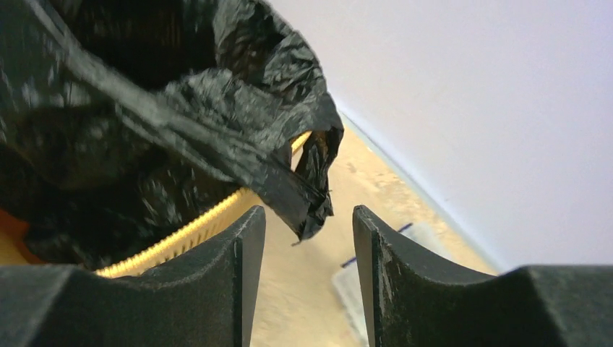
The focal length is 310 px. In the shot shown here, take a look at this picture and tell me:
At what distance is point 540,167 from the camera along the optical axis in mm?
483

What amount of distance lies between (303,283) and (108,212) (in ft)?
0.917

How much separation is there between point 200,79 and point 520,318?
0.569 feet

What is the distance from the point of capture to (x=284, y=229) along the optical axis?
1.609 ft

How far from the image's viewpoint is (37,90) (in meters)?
0.158

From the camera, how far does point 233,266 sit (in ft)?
0.292

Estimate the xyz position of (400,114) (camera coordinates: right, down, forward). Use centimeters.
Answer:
(16.8, -12.0, 59.6)

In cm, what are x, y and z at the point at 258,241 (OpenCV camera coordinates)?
(-2.2, 2.6, 12.9)

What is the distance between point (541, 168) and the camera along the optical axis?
48.2 cm

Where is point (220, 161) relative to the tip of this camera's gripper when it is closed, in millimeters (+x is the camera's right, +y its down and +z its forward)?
(-44, -34, 9)

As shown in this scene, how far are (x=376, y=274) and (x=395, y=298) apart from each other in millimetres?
23

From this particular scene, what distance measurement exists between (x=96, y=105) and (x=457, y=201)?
0.602 meters

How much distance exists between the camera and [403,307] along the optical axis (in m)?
0.070

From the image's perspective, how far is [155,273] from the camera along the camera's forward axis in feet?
0.235

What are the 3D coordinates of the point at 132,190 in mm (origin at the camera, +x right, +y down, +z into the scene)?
(-146, 10, 253)

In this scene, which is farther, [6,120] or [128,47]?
[128,47]

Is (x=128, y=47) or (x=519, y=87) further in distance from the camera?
(x=519, y=87)

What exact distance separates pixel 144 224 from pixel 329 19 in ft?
1.637

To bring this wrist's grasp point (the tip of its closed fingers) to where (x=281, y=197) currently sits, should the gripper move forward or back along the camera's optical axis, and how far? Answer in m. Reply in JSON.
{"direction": "forward", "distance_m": 0.025}

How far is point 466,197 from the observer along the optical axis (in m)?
0.593

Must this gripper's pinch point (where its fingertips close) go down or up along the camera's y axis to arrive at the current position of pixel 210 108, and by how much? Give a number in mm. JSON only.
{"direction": "up", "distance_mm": 63}

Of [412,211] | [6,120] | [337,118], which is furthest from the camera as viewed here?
[412,211]

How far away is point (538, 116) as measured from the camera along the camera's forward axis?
17.73 inches

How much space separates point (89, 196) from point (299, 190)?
0.650ft

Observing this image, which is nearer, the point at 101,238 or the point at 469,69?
the point at 101,238

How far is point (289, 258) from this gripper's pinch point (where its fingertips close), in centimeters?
33.6

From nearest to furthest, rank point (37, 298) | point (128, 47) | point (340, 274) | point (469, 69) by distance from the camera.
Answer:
point (37, 298), point (128, 47), point (340, 274), point (469, 69)
